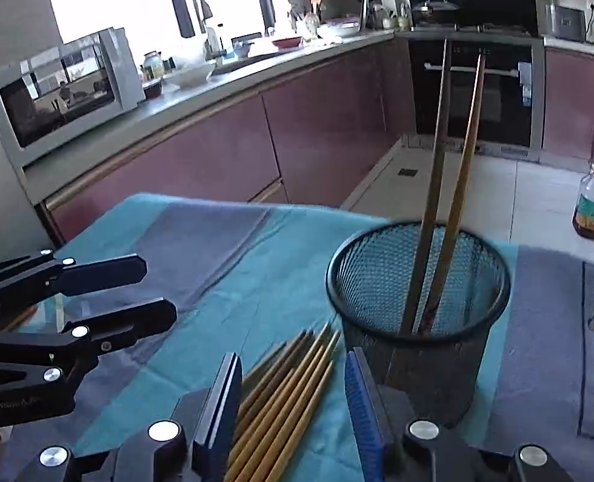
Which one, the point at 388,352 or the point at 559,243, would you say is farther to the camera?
the point at 559,243

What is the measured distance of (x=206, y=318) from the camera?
302 millimetres

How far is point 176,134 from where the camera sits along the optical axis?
2.705 ft

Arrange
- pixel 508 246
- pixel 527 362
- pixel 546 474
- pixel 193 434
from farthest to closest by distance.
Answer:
1. pixel 508 246
2. pixel 527 362
3. pixel 193 434
4. pixel 546 474

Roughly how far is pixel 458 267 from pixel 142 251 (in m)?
0.353

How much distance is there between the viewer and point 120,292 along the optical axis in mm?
357

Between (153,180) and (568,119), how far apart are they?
2139 mm

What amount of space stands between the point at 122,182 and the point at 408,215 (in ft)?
4.302

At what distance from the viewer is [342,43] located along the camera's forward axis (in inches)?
57.16

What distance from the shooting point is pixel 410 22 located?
210.7cm

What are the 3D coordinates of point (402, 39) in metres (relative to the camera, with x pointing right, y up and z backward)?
(0.628, 1.214, -1.930)

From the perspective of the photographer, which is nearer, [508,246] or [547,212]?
[508,246]

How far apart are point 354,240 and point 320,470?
0.429 ft

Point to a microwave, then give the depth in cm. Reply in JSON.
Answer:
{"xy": [65, 94], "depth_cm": 71.6}

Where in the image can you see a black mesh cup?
[416, 324]

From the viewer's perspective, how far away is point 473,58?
1772 millimetres

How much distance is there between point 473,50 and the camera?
1748 millimetres

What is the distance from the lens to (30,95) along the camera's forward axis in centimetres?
64.9

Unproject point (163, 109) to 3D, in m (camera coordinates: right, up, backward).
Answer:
(-0.305, 0.308, -0.782)
